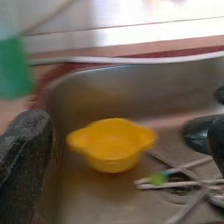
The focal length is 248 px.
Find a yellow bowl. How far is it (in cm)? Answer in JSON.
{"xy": [112, 143], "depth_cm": 43.6}
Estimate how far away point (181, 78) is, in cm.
46.3
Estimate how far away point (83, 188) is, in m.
0.38
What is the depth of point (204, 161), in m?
0.42
